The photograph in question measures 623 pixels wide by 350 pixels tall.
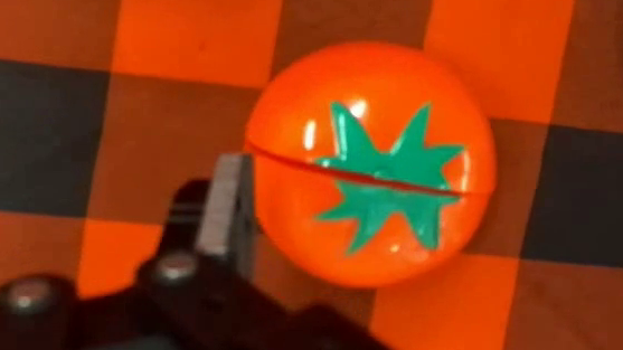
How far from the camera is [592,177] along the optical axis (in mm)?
235

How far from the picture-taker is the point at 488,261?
23.7cm

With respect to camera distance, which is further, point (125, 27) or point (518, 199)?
point (518, 199)

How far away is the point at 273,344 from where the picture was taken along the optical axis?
0.316 feet

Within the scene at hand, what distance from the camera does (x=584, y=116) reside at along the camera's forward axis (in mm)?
231

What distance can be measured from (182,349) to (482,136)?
102 mm

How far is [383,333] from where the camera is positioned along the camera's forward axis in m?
0.24

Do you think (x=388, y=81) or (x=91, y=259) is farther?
(x=91, y=259)

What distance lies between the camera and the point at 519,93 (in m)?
0.23

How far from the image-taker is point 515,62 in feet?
0.73

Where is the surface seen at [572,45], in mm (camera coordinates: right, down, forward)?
(73, -36, 225)

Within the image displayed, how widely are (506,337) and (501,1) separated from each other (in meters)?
0.10

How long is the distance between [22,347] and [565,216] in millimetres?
173

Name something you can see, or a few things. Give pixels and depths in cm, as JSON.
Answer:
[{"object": "checked tablecloth", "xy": [25, 134], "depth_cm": 21.1}, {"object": "tomato", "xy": [374, 164], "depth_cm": 18.4}]

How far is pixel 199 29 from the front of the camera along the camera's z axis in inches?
8.30

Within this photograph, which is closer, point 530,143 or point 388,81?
point 388,81

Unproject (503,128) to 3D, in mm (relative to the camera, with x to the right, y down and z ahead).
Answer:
(54, -13, 228)

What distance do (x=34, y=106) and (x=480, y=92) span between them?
4.67 inches
